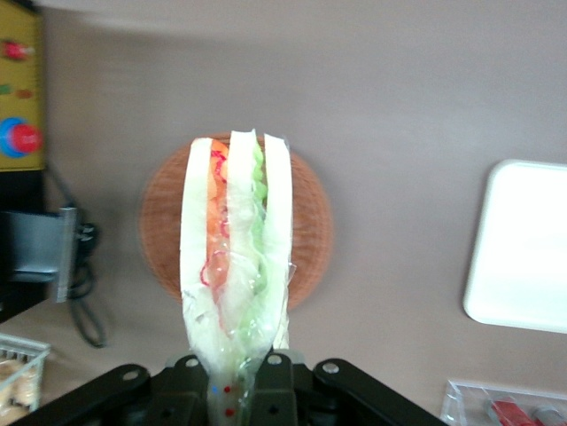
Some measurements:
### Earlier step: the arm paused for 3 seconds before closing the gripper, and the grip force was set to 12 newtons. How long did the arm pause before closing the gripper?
The arm paused for 3 seconds.

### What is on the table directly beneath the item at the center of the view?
A round brown mat or basket

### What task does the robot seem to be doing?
Moving a packaged sandwich

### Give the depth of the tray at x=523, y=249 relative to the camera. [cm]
54.7 cm

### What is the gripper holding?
A wrapped sandwich

